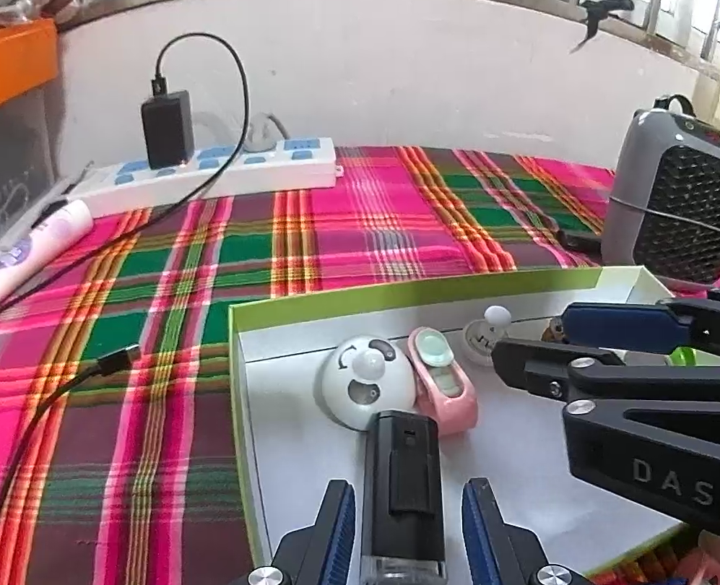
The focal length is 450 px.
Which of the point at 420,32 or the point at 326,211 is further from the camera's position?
the point at 420,32

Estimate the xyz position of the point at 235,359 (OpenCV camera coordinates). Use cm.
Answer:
(-5.0, 2.5, 17.2)

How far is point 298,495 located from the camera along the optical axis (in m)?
0.153

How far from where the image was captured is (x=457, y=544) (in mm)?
137

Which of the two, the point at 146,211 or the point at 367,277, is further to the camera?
the point at 146,211

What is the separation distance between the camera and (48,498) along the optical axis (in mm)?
144

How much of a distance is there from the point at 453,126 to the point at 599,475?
534mm

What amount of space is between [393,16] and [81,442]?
51.7cm

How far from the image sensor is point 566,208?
0.389 m

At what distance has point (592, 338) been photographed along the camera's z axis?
16.1cm

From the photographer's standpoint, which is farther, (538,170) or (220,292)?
(538,170)

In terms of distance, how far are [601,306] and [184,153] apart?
356mm

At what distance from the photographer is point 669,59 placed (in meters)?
0.490

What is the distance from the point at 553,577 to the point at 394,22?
1.811ft

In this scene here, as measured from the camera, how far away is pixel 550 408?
18.9cm

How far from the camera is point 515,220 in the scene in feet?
1.162

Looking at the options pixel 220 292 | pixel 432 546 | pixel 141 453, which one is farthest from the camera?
pixel 220 292

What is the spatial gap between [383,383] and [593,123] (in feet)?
1.879

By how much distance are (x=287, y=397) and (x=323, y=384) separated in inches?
0.91

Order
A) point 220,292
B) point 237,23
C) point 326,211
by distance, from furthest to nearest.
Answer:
1. point 237,23
2. point 326,211
3. point 220,292

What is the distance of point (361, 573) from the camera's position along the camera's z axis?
0.383 ft

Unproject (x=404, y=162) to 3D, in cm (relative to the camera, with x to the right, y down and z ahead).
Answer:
(4.4, -13.7, 45.0)

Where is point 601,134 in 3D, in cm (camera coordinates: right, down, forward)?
(34.4, -25.1, 56.2)
